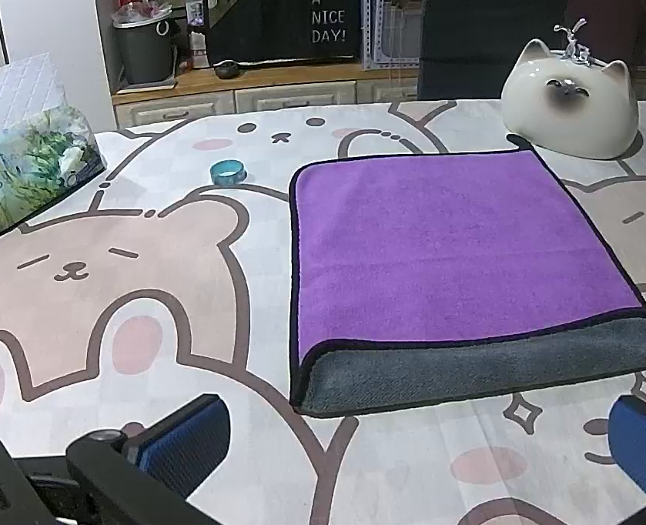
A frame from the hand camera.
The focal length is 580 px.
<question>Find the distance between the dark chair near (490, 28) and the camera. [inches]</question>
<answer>50.4 inches.</answer>
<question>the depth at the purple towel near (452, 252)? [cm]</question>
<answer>50.3 centimeters.</answer>
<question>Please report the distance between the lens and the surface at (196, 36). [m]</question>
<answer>2.226 meters.</answer>
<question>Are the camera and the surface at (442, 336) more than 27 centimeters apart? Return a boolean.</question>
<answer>True</answer>
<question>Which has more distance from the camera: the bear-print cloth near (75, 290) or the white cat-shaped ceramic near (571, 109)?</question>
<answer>The white cat-shaped ceramic.</answer>
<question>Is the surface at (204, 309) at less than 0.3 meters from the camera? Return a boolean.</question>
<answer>False</answer>
